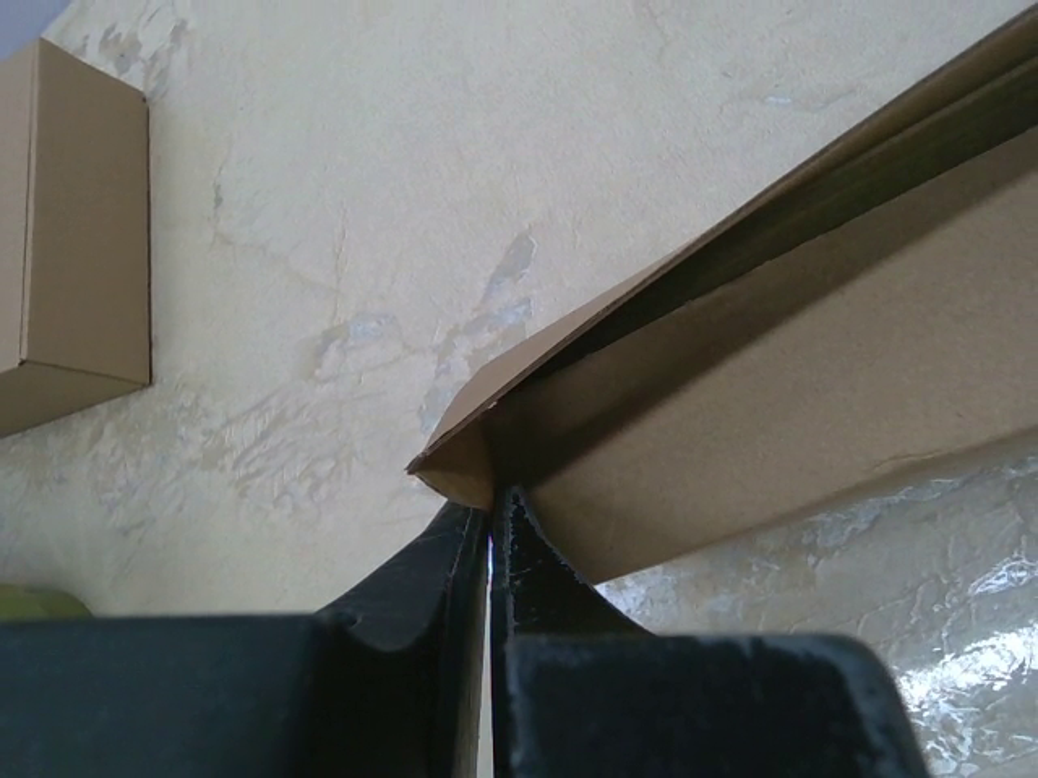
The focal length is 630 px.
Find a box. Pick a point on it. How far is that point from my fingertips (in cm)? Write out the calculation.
Where the fingertips would meet: pixel (494, 498), depth ≈ 14.8 cm
Box: pixel (73, 125), depth ≈ 33.0 cm
Ahead = object depth - fingertip depth = 33.0 - 14.8 = 18.2 cm
Right of the fingertips ≈ -23.2 cm
Down from the fingertips ≈ -16.6 cm
Distance = √(ahead² + right² + down²) = √(18.2² + (-23.2)² + (-16.6)²) = 33.8 cm
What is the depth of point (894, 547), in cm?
19.5
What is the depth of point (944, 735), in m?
0.183
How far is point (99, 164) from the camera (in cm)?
33.9
